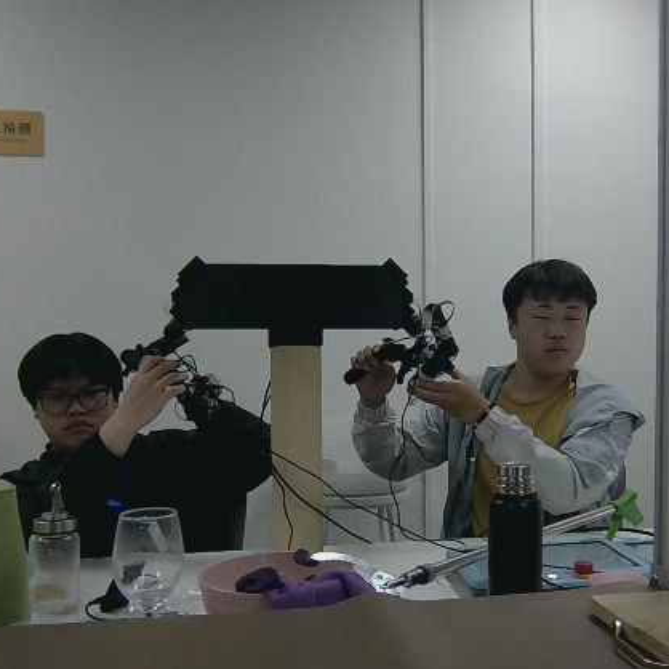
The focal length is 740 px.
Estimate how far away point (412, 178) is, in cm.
272.0
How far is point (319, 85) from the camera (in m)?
2.659
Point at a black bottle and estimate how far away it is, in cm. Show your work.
Location: (517, 512)
Endpoints: (490, 528), (541, 528)
Apparent size = 541 - 490 = 51 px
Physical size ≈ 6.5 cm
Distance = focal length · physical size / apparent size = 740 · 6.5 / 51 = 94.3 cm
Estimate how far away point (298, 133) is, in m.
2.648
